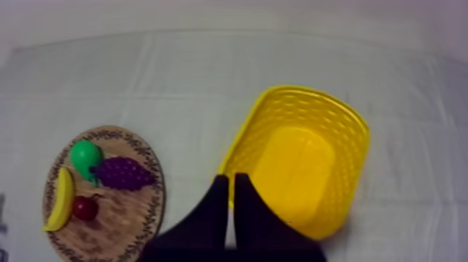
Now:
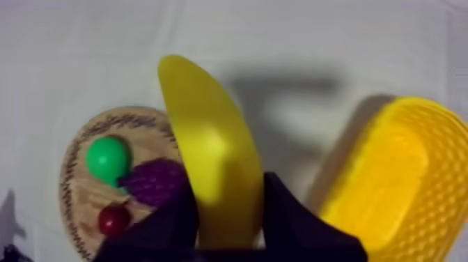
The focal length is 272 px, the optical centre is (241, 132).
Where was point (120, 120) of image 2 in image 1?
[97, 135]
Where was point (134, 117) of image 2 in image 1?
[107, 132]
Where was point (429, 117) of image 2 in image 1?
[313, 105]
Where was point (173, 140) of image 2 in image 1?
[134, 145]
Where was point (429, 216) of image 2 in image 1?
[335, 189]
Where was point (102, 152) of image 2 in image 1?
[83, 148]
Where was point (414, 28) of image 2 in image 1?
[315, 60]
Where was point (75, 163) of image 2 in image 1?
[61, 166]
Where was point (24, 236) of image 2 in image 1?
[5, 232]
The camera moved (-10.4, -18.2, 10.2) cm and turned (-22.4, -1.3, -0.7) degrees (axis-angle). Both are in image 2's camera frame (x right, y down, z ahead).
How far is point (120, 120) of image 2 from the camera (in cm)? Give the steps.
Same point in image 1: (97, 135)
Lens distortion: too large to triangulate
Depth ≈ 39.0 cm
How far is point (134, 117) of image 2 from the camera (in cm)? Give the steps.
Same point in image 1: (107, 132)
Lens distortion: too large to triangulate
Depth ≈ 38.6 cm
